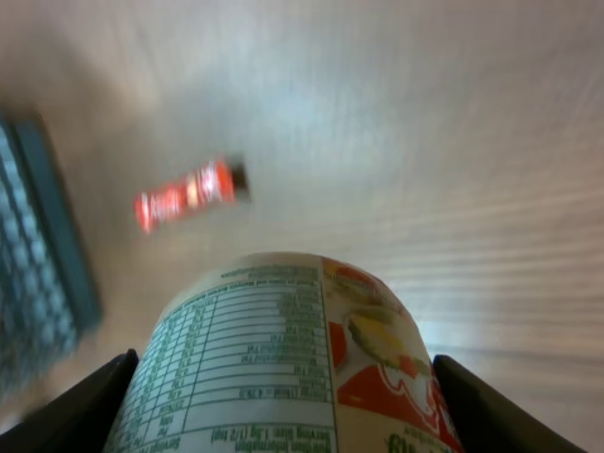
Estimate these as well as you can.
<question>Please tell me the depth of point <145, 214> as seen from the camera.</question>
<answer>approx. 42 cm</answer>
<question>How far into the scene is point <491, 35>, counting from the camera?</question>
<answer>approx. 21 cm</answer>
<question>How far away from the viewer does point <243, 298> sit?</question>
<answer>approx. 8 cm</answer>
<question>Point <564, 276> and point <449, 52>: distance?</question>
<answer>approx. 14 cm</answer>
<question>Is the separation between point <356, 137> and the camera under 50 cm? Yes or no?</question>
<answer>yes</answer>
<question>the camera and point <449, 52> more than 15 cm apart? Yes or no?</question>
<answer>yes</answer>
